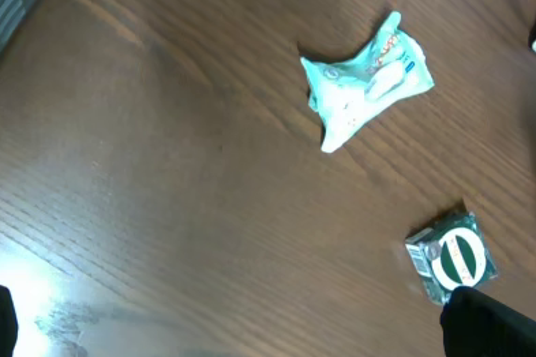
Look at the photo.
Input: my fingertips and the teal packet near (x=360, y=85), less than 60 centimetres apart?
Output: Yes
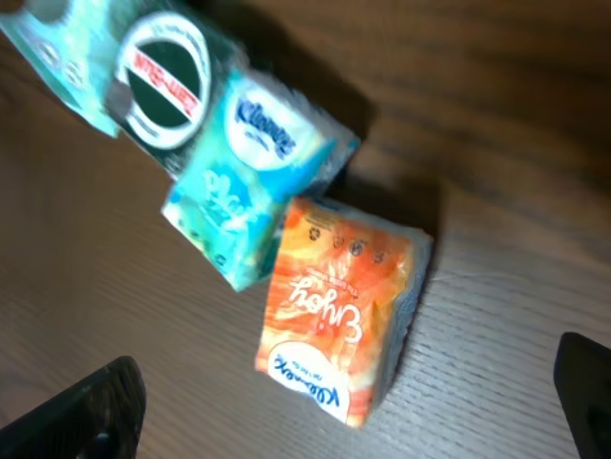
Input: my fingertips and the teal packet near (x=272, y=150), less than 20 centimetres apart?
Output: Yes
